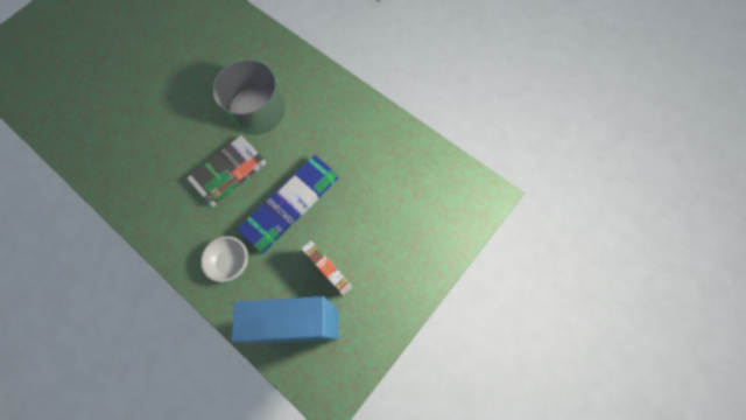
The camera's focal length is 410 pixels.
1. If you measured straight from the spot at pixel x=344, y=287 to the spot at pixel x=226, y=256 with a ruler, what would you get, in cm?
28 cm
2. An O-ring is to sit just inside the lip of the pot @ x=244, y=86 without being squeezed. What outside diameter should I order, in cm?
14 cm
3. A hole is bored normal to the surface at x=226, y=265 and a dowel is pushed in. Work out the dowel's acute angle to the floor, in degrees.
90 degrees
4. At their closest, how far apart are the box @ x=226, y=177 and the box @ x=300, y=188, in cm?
8 cm
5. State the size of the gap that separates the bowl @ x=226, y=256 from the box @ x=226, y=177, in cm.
9 cm
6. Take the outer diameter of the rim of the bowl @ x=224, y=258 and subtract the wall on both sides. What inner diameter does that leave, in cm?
9 cm
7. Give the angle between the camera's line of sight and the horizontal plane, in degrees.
71 degrees
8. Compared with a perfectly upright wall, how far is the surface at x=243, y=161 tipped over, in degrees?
90 degrees
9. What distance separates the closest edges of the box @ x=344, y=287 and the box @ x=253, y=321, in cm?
3 cm
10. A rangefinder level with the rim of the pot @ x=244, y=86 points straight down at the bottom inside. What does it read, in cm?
9 cm
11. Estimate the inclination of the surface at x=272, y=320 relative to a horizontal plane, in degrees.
0 degrees
